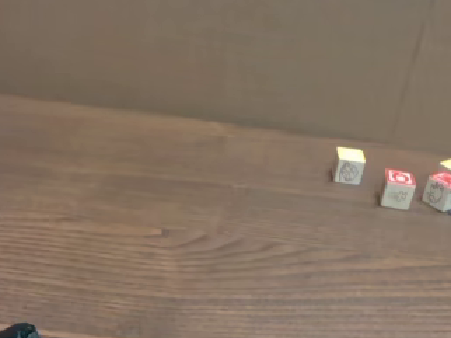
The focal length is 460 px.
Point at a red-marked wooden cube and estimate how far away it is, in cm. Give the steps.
Pixel: (399, 188)
Edge pixels: (395, 208), (401, 171)
Size in the image = sqrt((401 - 395)^2 + (208 - 171)^2) = 37 px
Real size: about 4.0 cm
Depth = focal length * real size / size in the image = 460 * 4.0 / 37 = 49.7 cm
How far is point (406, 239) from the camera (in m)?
0.433
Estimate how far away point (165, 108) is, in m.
0.637
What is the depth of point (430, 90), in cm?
59.8
